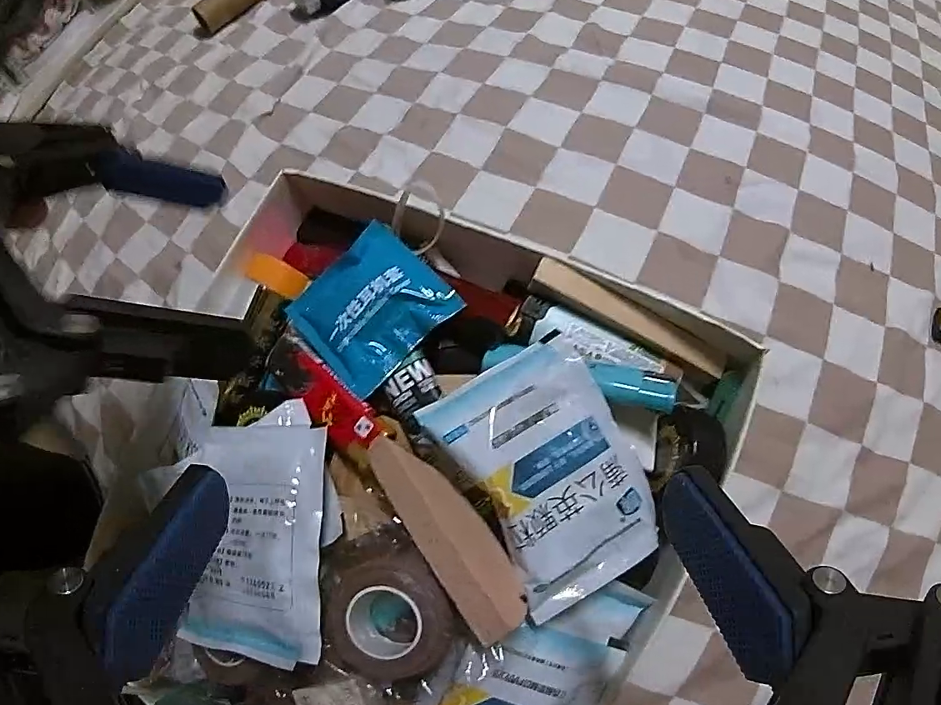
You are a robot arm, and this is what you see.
**Question:** If a robot that mixes up left and right were told to grab the one on the right in this view, which of the white pouch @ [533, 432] or the blue packet @ [381, 300] would it grab?
**Answer:** the blue packet

**Question:** Is it untrue that the white pouch is not right of the blue packet @ [381, 300]?
**Answer:** yes

